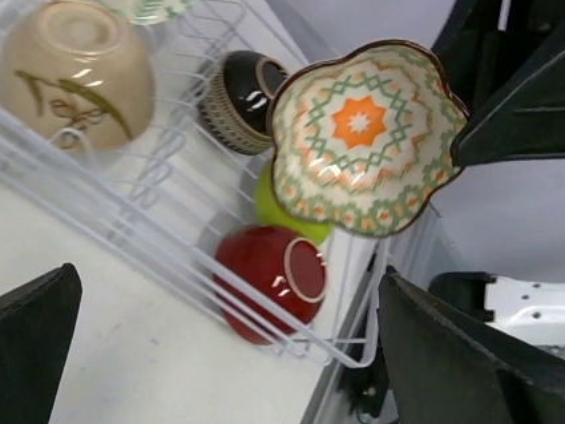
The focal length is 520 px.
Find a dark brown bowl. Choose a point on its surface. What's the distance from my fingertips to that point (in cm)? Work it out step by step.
Where the fingertips would meet: pixel (227, 283), depth: about 14.9 cm
Dark brown bowl: pixel (243, 99), depth: about 50.2 cm
Forward = object depth - fingertip depth = 50.2 - 14.9 = 35.3 cm
Right of the fingertips: about 0.2 cm
Down from the fingertips: about -13.6 cm
Total distance = sqrt(forward^2 + right^2 + down^2) = sqrt(35.3^2 + 0.2^2 + (-13.6)^2) = 37.8 cm
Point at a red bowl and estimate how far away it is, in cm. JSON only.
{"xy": [269, 278], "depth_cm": 44.3}
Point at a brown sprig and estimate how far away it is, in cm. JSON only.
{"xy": [73, 72], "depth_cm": 33.3}
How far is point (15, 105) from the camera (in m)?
0.340
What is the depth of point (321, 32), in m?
0.739
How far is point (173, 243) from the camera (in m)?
0.482
